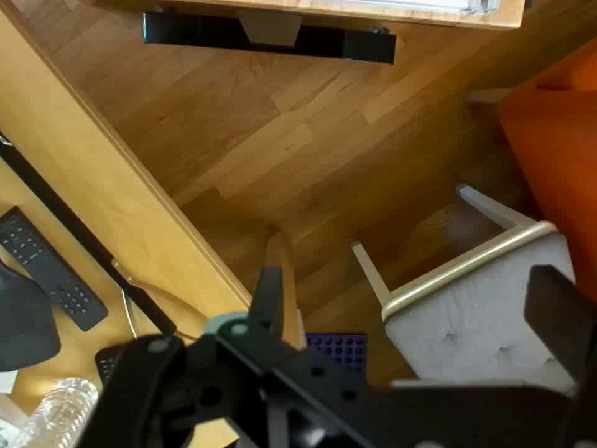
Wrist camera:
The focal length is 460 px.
The black remote near (12, 229): how wide? Use millimetres.
47
Check the length of the black remote near (12, 229). Use millimetres.
178
